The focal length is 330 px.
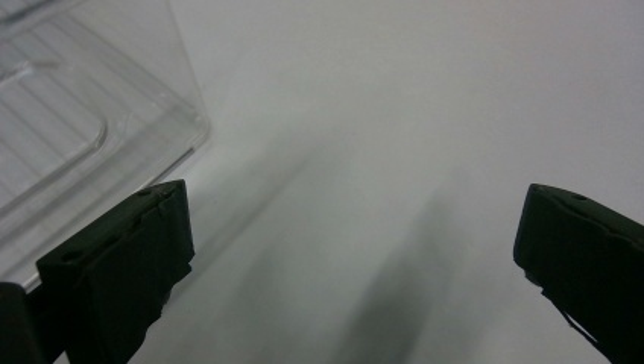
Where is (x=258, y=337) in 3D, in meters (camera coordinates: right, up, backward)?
(-0.022, -0.054, -0.113)

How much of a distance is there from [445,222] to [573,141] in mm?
87

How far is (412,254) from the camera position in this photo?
13.1 centimetres

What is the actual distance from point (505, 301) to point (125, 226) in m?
0.131

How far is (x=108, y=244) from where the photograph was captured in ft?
0.198

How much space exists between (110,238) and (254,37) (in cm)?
14.2

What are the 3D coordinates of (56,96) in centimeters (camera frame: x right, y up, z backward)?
(-11.8, 3.8, -14.6)

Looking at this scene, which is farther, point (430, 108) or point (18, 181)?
point (430, 108)

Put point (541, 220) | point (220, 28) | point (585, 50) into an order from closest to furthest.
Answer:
point (541, 220), point (220, 28), point (585, 50)

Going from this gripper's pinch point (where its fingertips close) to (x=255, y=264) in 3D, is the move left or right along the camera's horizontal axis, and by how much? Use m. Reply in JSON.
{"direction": "left", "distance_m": 0.034}

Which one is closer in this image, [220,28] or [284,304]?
[284,304]

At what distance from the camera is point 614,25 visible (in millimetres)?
208

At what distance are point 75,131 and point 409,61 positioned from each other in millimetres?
163

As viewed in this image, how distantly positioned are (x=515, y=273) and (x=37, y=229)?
0.604 ft

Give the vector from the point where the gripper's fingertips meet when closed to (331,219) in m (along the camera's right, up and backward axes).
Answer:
(-0.006, -0.008, -0.021)

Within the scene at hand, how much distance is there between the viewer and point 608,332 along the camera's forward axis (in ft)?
0.212

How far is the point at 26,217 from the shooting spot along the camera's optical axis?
12.2cm

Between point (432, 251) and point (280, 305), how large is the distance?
0.207 ft

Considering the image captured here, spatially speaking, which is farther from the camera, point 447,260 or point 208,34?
point 208,34

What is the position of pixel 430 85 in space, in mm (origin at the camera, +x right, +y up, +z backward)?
(56, 50, -171)

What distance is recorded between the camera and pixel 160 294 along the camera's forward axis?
73 mm

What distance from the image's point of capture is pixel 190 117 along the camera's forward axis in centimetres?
14.8

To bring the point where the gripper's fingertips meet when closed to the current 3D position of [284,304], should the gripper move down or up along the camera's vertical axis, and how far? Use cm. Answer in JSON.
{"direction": "down", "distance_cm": 3.6}

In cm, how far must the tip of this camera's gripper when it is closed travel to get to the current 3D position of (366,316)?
4.2

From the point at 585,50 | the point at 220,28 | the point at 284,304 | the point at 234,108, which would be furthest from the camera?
the point at 585,50

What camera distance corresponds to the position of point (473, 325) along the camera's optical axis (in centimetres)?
12.2

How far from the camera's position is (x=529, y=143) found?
0.161m
